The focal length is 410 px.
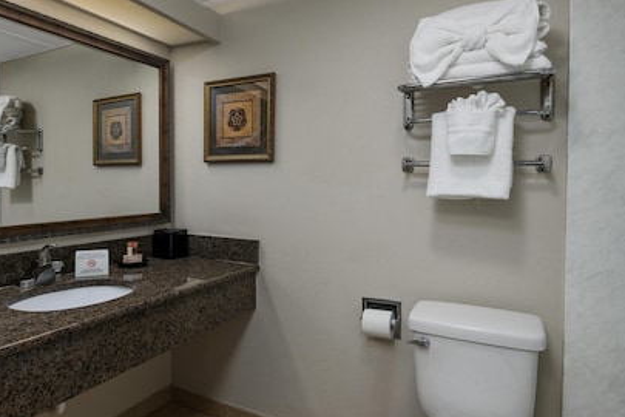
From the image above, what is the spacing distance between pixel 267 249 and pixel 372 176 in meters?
0.66

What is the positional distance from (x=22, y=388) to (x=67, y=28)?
1.46 m

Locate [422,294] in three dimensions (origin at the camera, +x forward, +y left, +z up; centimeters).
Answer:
(174, -45, -35)

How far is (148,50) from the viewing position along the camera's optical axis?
2.15 meters

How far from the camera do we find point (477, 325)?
4.78 ft

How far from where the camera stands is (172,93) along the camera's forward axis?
2.28m

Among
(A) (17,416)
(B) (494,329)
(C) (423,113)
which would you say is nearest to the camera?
(A) (17,416)

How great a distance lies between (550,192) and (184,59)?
74.7 inches

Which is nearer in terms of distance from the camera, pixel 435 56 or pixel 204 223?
pixel 435 56

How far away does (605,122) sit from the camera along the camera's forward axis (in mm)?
1447

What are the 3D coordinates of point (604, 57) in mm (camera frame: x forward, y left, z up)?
(1439, -992, 517)

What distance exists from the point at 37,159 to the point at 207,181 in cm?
80

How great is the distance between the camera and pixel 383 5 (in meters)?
1.75

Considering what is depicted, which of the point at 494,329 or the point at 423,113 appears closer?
the point at 494,329

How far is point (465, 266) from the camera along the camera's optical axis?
1671 mm

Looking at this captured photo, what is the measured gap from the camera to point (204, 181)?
7.27ft

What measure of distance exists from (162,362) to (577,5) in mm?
2542

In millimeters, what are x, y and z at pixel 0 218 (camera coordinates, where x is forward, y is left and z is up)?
(1546, 1229, -38)

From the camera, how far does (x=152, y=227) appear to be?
7.30ft

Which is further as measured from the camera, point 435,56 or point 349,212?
point 349,212

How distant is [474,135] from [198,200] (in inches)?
57.3

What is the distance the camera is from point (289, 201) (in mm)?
1999

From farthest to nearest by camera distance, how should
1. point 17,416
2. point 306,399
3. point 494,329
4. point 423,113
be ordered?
point 306,399 → point 423,113 → point 494,329 → point 17,416
